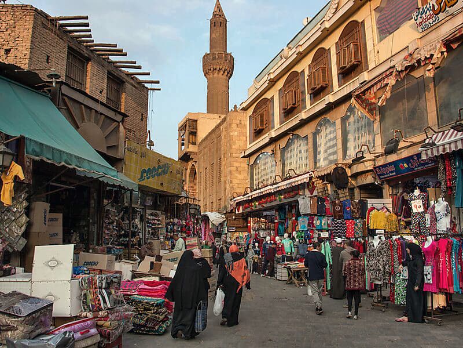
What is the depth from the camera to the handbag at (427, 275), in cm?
741.4
